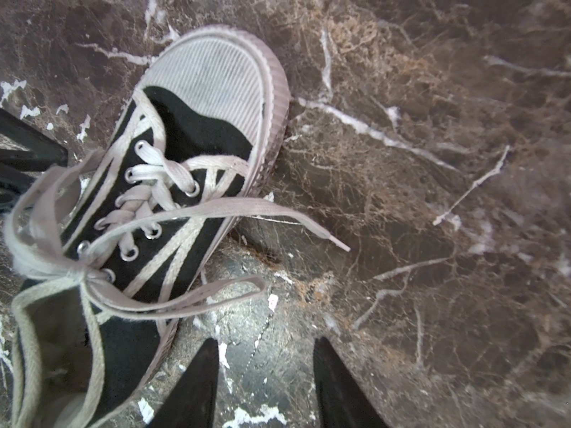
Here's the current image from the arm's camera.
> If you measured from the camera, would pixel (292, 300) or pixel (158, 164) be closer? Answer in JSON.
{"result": "pixel (158, 164)"}
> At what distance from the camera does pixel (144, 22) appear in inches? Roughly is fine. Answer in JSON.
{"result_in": 6}
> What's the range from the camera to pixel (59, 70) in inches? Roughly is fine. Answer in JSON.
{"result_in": 7}
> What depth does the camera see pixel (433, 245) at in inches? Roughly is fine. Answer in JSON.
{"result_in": 6}
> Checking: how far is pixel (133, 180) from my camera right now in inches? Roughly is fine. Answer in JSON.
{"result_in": 5}
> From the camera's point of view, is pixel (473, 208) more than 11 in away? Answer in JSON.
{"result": false}
